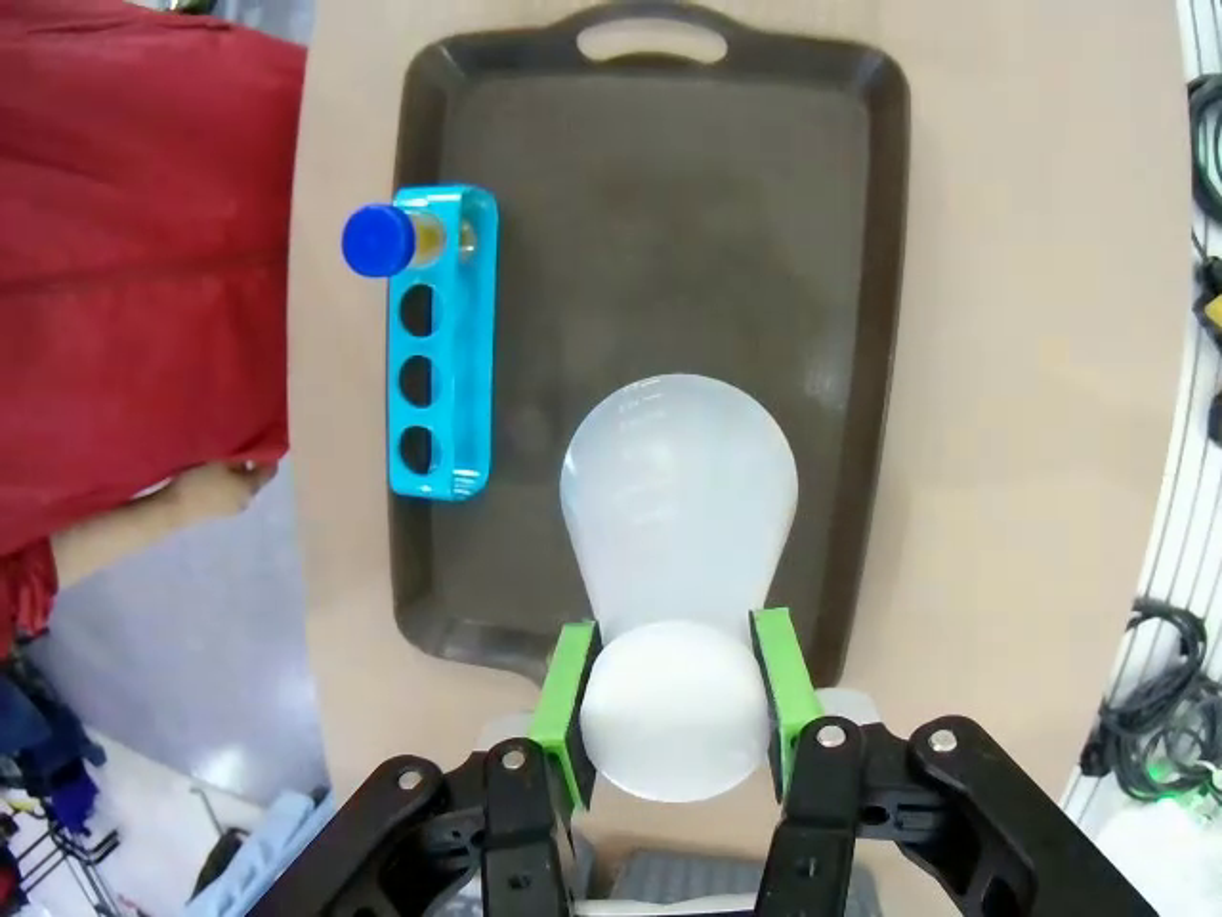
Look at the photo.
wondering how long the blue rack is
I need it in centimetres.
Answer: 17.3 centimetres
